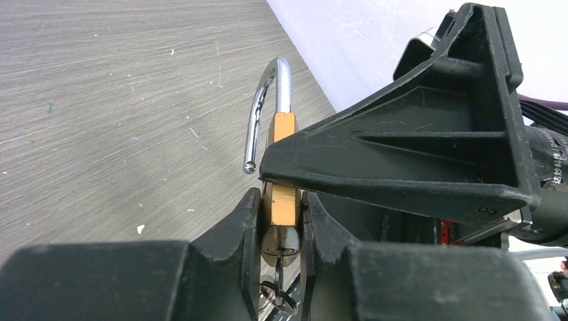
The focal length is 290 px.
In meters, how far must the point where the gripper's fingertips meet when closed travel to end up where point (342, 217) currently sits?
0.045

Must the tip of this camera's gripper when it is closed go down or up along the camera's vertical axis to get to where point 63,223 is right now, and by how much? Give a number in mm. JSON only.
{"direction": "down", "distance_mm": 42}

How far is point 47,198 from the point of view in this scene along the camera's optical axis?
278mm

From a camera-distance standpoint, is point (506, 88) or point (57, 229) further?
point (57, 229)

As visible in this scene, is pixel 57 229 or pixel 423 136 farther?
pixel 57 229

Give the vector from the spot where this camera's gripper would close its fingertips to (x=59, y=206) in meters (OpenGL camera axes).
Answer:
(-0.219, -0.025, -0.133)

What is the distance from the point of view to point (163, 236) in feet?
1.105

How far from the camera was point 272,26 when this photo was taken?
65.3cm

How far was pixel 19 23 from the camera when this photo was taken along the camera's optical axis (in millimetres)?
319

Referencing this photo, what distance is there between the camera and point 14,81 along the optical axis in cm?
29.6

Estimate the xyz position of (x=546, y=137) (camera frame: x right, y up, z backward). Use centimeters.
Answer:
(12.1, 1.2, -13.1)

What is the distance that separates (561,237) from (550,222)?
0.044 feet

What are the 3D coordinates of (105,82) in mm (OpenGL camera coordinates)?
(-222, 100, -357)

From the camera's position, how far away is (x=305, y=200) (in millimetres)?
128

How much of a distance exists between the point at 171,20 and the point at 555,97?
2.142ft

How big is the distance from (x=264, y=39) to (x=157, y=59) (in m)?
0.269

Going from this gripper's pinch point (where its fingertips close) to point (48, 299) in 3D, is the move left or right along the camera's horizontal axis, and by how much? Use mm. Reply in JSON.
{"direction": "left", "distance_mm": 23}

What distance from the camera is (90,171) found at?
0.311 metres

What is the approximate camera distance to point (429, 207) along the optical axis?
0.091 metres

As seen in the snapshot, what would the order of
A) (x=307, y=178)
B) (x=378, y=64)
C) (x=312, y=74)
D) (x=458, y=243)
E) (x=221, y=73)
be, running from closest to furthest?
1. (x=307, y=178)
2. (x=458, y=243)
3. (x=221, y=73)
4. (x=378, y=64)
5. (x=312, y=74)

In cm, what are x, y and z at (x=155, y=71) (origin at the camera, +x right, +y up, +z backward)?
(-18.3, 13.1, -41.1)

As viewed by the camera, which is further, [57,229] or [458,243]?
[57,229]

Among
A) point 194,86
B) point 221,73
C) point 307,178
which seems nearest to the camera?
point 307,178

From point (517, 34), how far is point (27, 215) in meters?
0.712

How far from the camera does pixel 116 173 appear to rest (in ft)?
1.075

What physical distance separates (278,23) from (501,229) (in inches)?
26.75

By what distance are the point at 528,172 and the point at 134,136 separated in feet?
1.234
